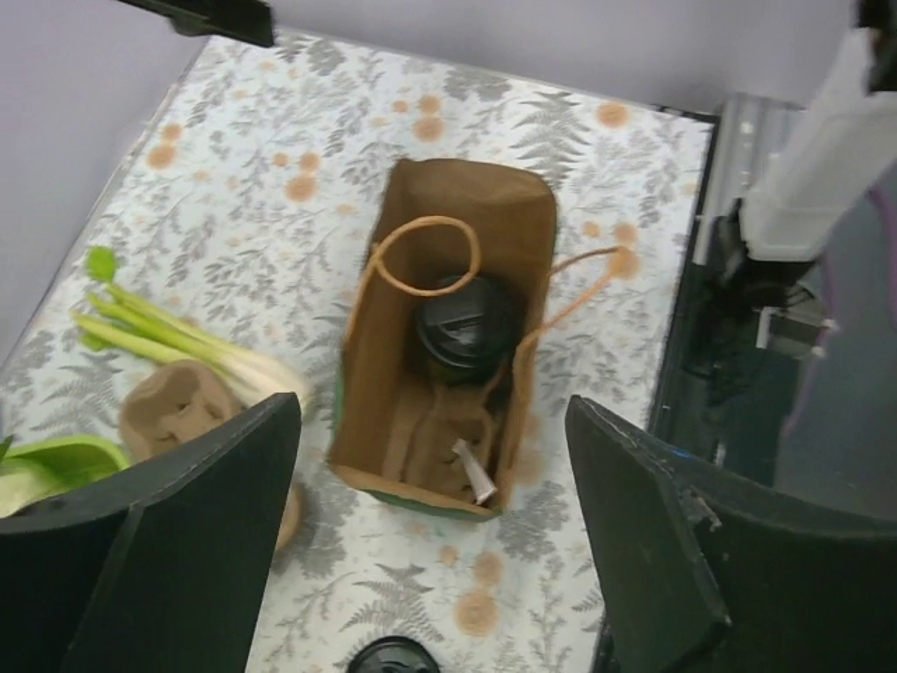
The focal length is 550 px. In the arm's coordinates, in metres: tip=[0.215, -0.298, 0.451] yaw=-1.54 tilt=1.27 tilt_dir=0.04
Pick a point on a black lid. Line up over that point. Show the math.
Black lid: at (468, 328)
Where the gripper would land: (456, 525)
Offset right in the image ≈ 0.014 m
Offset up in the image ≈ 0.147 m
Image right, in the arm's axes = (cos(yaw), sin(yaw)) = (cos(-1.54), sin(-1.54)) = (0.031, -1.000)
Image up, in the arm's axes = (-sin(yaw), cos(yaw)) = (1.000, 0.031)
Move = offset right × image right + offset up × image up = 0.014 × (0.031, -1.000) + 0.147 × (1.000, 0.031) = (0.147, -0.009) m
Target = tip + move = (0.215, -0.298) + (0.147, -0.009) = (0.362, -0.307) m
Distance to move = √(0.147² + (-0.009)²) = 0.147 m
Lined up to begin with (within 0.02 m)? 0.147 ≥ 0.02, so no
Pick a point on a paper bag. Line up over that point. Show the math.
Paper bag: at (384, 391)
Where the gripper would land: (456, 525)
Offset right in the image ≈ -0.060 m
Offset up in the image ≈ 0.103 m
Image right, in the arm's axes = (cos(yaw), sin(yaw)) = (cos(-1.54), sin(-1.54)) = (0.031, -1.000)
Image up, in the arm's axes = (-sin(yaw), cos(yaw)) = (1.000, 0.031)
Move = offset right × image right + offset up × image up = -0.060 × (0.031, -1.000) + 0.103 × (1.000, 0.031) = (0.101, 0.063) m
Target = tip + move = (0.215, -0.298) + (0.101, 0.063) = (0.316, -0.235) m
Distance to move = √(0.101² + 0.063²) = 0.119 m
Lined up to begin with (within 0.02 m)? 0.119 ≥ 0.02, so no
